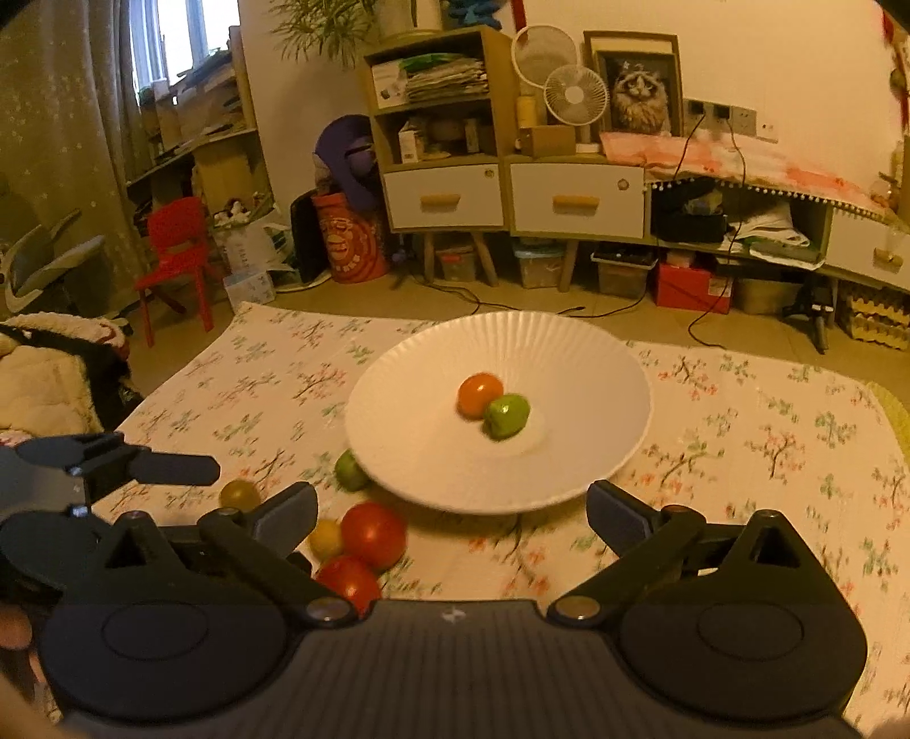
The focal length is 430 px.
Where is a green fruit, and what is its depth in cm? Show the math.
Position in the image: (507, 414)
Edges: (484, 416), (528, 416)
Size in pixels = 528 - 484 = 44 px
True size: about 3.1 cm
Depth = focal length * true size / size in pixels = 430 * 3.1 / 44 = 30.3 cm
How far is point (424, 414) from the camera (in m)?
0.317
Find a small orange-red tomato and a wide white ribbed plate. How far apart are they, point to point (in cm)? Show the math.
Small orange-red tomato: at (478, 391), depth: about 30.6 cm
Wide white ribbed plate: at (586, 388), depth: about 30.2 cm
Offset across the image: about 8.0 cm
Depth offset = 30.6 - 30.2 = 0.4 cm
Total distance = sqrt(offset across the image^2 + depth offset^2) = sqrt(8.0^2 + 0.4^2) = 8.0 cm
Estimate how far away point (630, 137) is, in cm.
92.8
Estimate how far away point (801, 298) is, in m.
0.880
